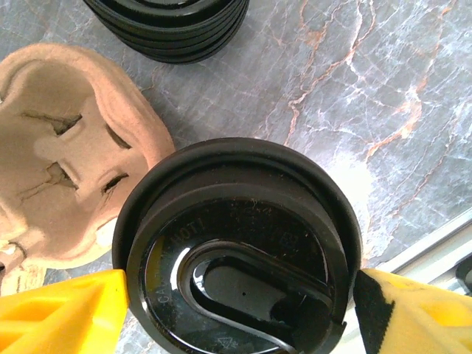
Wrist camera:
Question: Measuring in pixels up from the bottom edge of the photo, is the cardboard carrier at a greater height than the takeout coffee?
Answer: yes

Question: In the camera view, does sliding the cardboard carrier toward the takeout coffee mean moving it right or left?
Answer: right

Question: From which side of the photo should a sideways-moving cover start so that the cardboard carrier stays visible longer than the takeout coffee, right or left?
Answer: right

